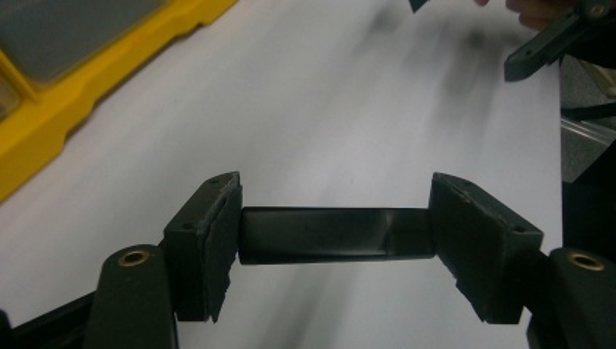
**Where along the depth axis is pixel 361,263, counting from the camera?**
I'd say 17.1 cm.

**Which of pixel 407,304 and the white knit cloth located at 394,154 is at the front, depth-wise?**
There isn't a white knit cloth in this view.

